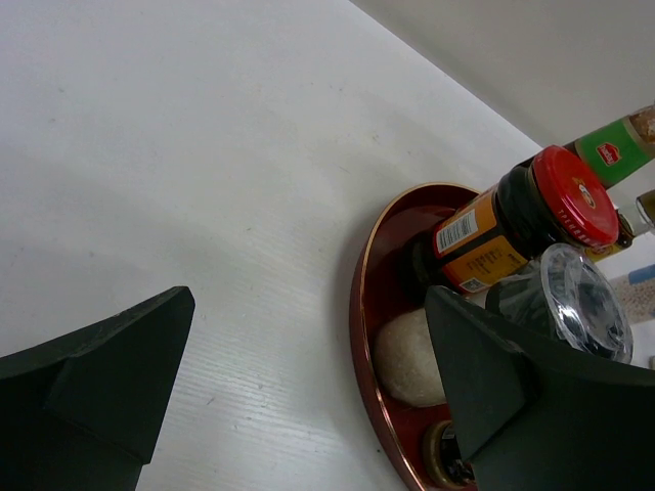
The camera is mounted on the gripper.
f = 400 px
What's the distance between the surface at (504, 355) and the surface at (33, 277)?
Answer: Going straight from the surface at (504, 355) to the surface at (33, 277) covers 208 millimetres.
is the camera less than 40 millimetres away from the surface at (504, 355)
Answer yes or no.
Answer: no
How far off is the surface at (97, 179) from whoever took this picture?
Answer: Along the camera's viewing axis, the surface at (97, 179) is 228 millimetres out.
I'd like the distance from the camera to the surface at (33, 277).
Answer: The image puts the surface at (33, 277) at a depth of 192 millimetres.
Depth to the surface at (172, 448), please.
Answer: Relative to the camera, the surface at (172, 448) sits at a depth of 191 millimetres.
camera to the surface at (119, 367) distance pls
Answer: Looking through the camera, the surface at (119, 367) is about 98 millimetres away.
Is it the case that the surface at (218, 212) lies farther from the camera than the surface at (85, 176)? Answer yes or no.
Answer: yes
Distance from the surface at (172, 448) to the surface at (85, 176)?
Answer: Going straight from the surface at (85, 176) to the surface at (172, 448) covers 155 millimetres.
